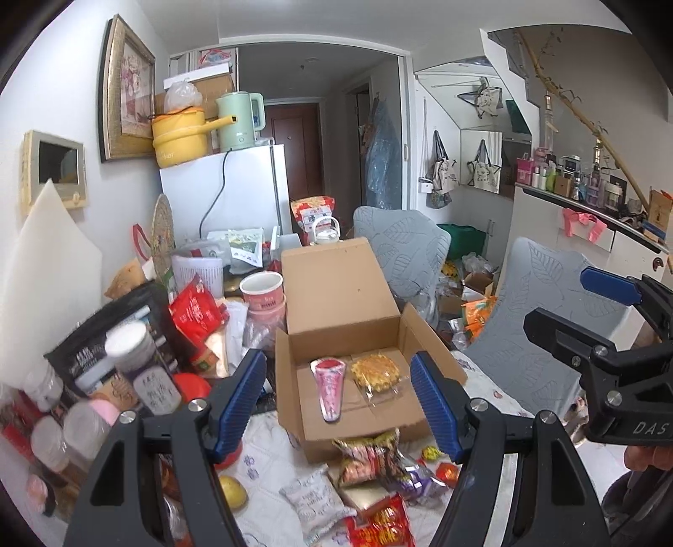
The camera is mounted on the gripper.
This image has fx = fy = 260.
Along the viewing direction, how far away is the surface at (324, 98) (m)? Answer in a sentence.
In this image, the depth of the surface at (324, 98) is roughly 3.07 metres.
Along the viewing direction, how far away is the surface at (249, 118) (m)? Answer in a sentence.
In this image, the depth of the surface at (249, 118) is roughly 0.83 metres.
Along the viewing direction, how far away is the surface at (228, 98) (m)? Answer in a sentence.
In this image, the depth of the surface at (228, 98) is roughly 0.73 metres.
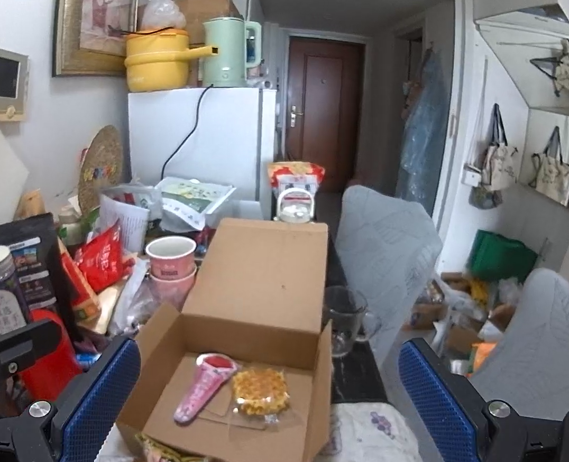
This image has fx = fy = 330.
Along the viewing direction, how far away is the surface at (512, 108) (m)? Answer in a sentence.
In this image, the depth of the surface at (512, 108) is roughly 1.62 metres.
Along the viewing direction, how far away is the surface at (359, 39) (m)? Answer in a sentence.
In this image, the depth of the surface at (359, 39) is roughly 3.30 metres.
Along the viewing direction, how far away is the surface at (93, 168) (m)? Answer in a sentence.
In this image, the depth of the surface at (93, 168) is roughly 0.66 metres.
